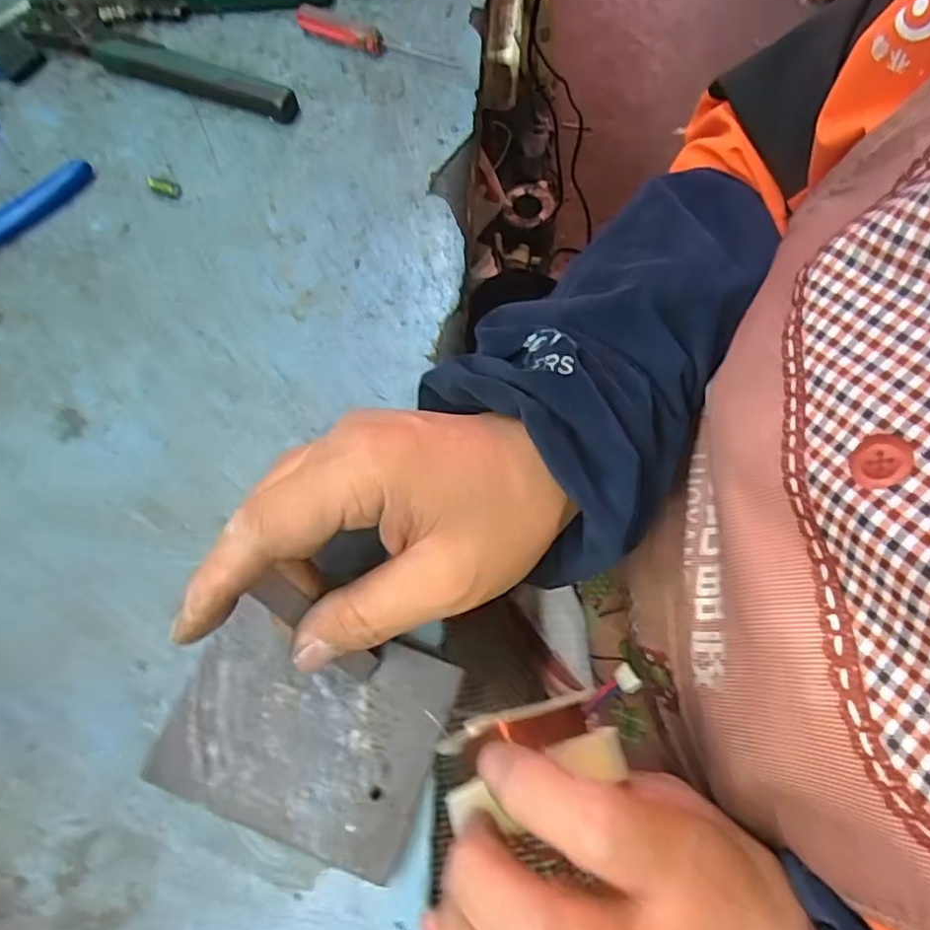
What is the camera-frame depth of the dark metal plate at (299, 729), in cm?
25.4
